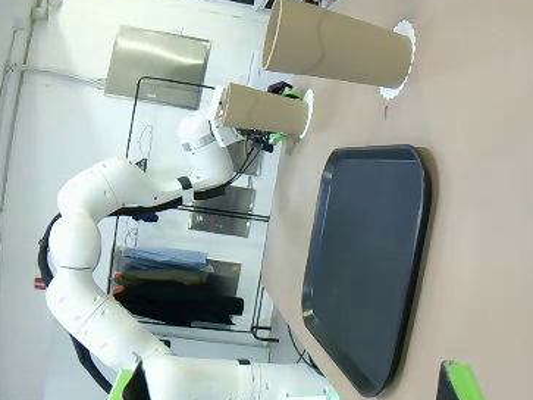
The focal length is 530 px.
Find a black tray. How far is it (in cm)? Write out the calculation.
Pixel: (375, 266)
Edges: (346, 377), (385, 146)
Span in the image = √((385 − 346)² + (377 − 146)²) = 234 px
True span ≈ 26.4 cm
Depth = focal length × true span ÷ span in the image = 530 × 26.4 ÷ 234 = 59.8 cm
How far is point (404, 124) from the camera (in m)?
0.566
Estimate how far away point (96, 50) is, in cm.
412.7
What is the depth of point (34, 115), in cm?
408.7
